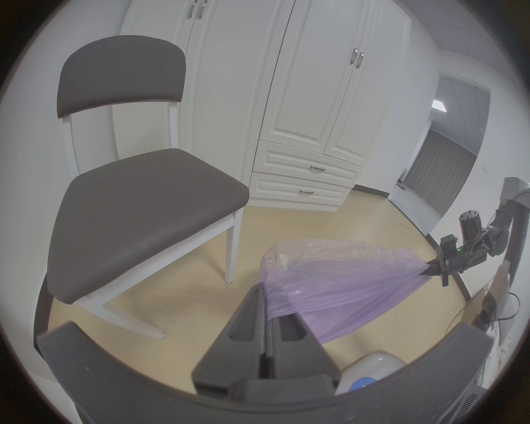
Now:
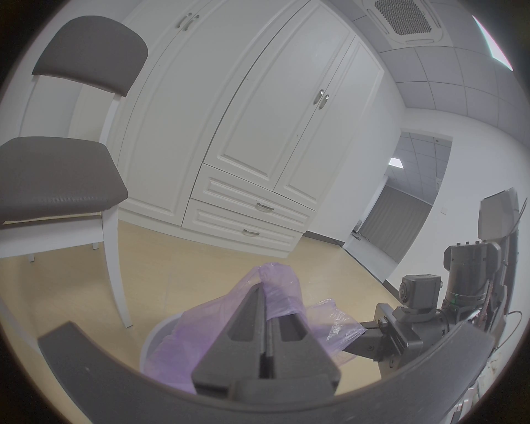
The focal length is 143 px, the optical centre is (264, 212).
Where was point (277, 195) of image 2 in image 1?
[327, 156]
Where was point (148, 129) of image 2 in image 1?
[201, 120]
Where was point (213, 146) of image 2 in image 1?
[265, 123]
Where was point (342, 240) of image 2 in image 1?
[388, 191]
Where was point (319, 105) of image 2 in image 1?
[356, 64]
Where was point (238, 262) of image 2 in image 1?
[298, 219]
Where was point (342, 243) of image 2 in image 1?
[387, 194]
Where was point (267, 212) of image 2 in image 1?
[319, 173]
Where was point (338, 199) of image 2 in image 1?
[382, 150]
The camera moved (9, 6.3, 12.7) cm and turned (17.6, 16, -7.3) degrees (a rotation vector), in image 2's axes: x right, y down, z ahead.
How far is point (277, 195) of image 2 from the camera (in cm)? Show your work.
Same point in image 1: (327, 156)
Lens distortion: too large to triangulate
Estimated depth ≈ 81.3 cm
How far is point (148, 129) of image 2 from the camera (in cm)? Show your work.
Same point in image 1: (201, 120)
Lens distortion: too large to triangulate
Estimated depth ≈ 45.5 cm
